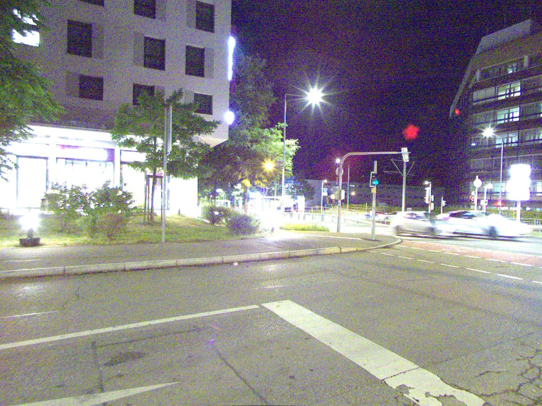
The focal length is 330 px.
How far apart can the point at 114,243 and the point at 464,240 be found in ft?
48.9

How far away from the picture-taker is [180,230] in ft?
39.8

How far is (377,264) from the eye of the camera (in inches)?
324

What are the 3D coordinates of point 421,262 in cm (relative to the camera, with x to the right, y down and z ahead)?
(394, 149, 883)

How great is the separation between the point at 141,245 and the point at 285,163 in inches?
1019

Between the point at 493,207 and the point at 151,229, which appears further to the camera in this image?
the point at 493,207

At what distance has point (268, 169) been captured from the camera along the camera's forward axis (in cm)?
3101

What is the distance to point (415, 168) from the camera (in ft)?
114

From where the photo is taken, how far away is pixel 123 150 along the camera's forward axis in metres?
19.8

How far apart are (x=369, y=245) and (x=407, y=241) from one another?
8.18 feet

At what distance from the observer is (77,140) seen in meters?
18.5

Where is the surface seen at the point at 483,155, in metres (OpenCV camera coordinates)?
(36.24, -7.75, 57.47)

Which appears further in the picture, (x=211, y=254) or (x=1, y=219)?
(x=1, y=219)

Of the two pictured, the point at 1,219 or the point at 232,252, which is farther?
the point at 1,219

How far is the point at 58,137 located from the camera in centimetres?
1803

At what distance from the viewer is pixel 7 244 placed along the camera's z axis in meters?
7.74

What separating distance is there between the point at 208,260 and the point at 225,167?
25.0 meters

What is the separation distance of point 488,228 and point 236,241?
53.0 ft

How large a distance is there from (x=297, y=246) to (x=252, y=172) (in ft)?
73.4

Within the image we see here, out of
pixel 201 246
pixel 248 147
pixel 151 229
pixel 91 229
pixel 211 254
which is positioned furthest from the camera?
pixel 248 147

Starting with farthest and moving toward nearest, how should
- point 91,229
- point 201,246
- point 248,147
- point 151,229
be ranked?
point 248,147, point 151,229, point 91,229, point 201,246

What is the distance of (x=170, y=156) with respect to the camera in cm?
1334

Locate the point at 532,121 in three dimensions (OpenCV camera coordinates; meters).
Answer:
(39.99, -11.96, 51.88)
